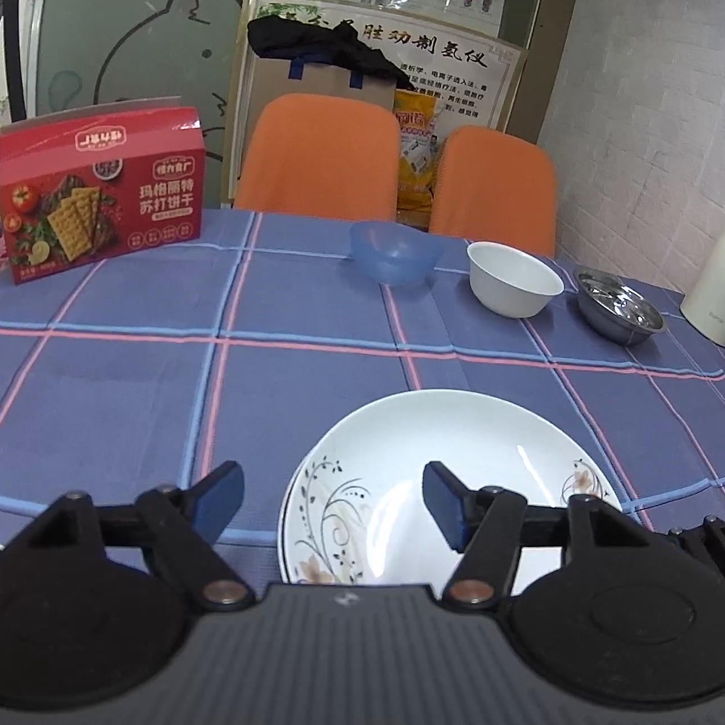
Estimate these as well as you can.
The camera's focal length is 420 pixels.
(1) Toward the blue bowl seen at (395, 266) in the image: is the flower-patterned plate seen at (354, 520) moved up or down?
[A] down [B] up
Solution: [B] up
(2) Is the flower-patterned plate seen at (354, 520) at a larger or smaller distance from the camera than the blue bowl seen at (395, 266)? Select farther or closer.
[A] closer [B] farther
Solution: [A] closer
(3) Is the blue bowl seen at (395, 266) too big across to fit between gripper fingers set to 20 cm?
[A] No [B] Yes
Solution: [A] No
